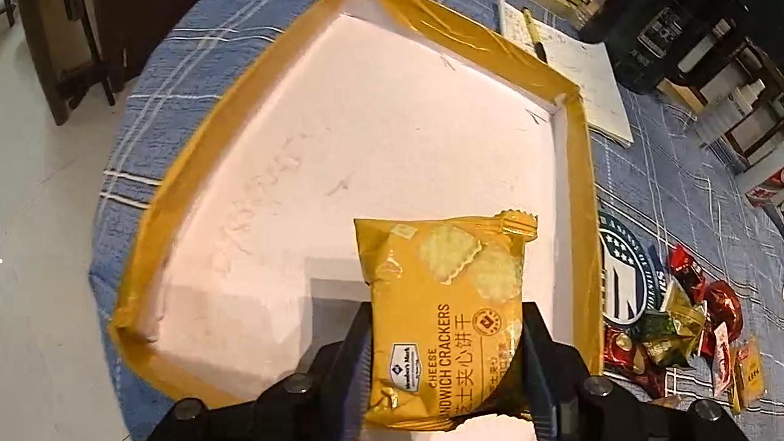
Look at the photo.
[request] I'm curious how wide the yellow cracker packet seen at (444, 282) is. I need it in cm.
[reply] around 4.3 centimeters
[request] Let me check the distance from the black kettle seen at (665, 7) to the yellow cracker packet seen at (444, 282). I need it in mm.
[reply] around 508 millimeters
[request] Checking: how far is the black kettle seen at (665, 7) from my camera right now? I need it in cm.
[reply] around 39.6 centimeters
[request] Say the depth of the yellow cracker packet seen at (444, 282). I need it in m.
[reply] around 0.113 meters
